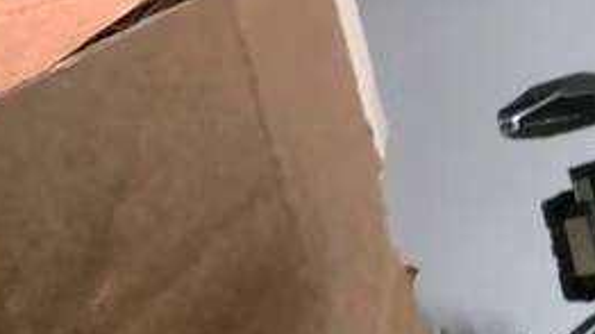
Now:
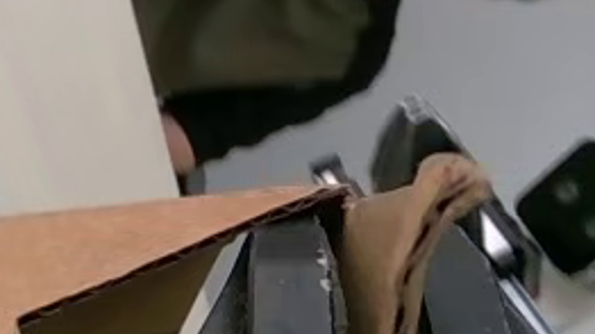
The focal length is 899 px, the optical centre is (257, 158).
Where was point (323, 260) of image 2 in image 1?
on the gripper
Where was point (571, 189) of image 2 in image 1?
moved
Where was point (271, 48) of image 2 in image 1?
out of view
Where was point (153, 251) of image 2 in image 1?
moved
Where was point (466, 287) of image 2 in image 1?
on the gripper
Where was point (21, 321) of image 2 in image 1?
on the gripper
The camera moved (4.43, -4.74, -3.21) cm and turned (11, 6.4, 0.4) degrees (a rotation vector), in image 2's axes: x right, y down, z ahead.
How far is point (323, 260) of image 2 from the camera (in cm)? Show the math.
Same point in image 1: it moves with the camera, so can't triangulate
Estimated depth: about 7.9 cm
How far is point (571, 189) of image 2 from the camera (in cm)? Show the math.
Same point in image 1: it moved, so can't triangulate
Estimated depth: about 32.0 cm
